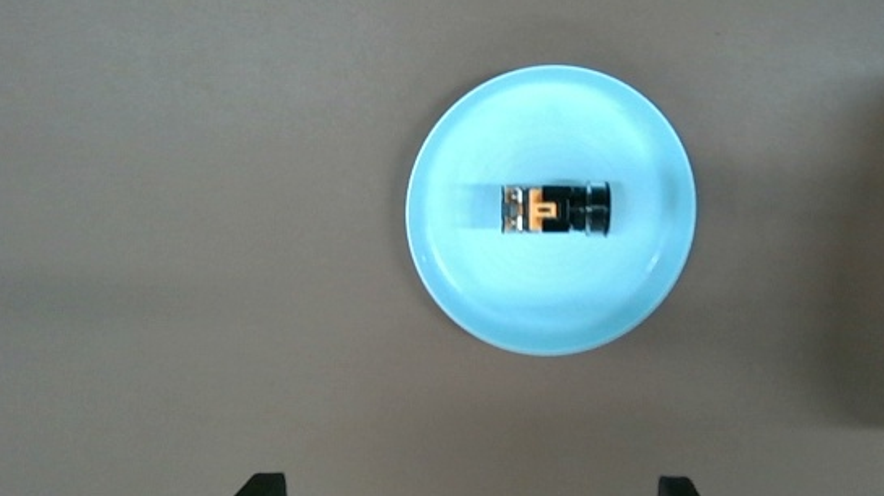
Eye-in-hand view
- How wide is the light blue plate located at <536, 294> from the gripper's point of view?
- Close to 18.6cm.
